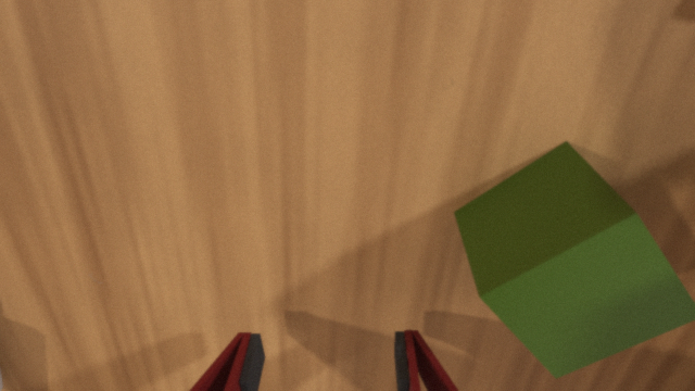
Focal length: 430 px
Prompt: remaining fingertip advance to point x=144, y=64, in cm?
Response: Counting only the direction the gripper points, point x=144, y=64 is ahead of the jaw tips by 1.3 centimetres.

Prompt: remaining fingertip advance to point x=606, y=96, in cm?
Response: Counting only the direction the gripper points, point x=606, y=96 is ahead of the jaw tips by 1.0 centimetres.

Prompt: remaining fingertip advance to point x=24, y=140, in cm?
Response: Counting only the direction the gripper points, point x=24, y=140 is ahead of the jaw tips by 1.4 centimetres.

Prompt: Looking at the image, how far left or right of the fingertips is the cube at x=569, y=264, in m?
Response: Measured left/right from the fingertips, the cube at x=569, y=264 sits 0.042 metres right.

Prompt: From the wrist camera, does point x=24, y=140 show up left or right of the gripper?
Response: Relative to my fingers, point x=24, y=140 is on my left.

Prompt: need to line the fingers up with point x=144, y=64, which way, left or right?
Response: Compared with the jaws, point x=144, y=64 is off to the left.

